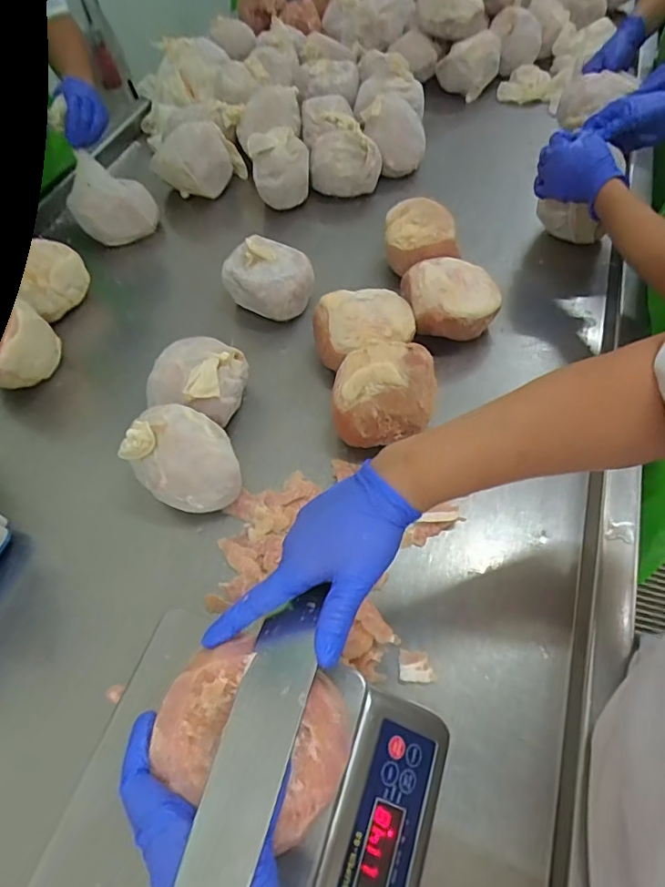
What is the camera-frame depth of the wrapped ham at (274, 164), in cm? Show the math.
Opposite edges: (280, 126), (280, 211)
Actual size across the view ≈ 16.0 cm
Apparent size = 211 - 126 = 85 px
Focal length ≈ 510 px
Distance = focal length * actual size / apparent size = 510 * 16.0 / 85 = 96.0 cm
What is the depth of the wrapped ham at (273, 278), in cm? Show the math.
Opposite edges: (225, 260), (311, 297)
Actual size across the view ≈ 14.7 cm
Apparent size = sqrt((311 - 225)^2 + (297 - 260)^2) = 94 px
Distance = focal length * actual size / apparent size = 510 * 14.7 / 94 = 79.8 cm
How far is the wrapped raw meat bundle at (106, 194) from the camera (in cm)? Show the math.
Opposite edges: (73, 181), (156, 230)
Actual size across the view ≈ 17.3 cm
Apparent size = sqrt((156 - 73)^2 + (230 - 181)^2) = 96 px
Distance = focal length * actual size / apparent size = 510 * 17.3 / 96 = 91.9 cm
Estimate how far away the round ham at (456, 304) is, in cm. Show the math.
Opposite edges: (402, 295), (501, 295)
Actual size across the view ≈ 14.2 cm
Apparent size = 501 - 402 = 99 px
Distance = focal length * actual size / apparent size = 510 * 14.2 / 99 = 73.2 cm
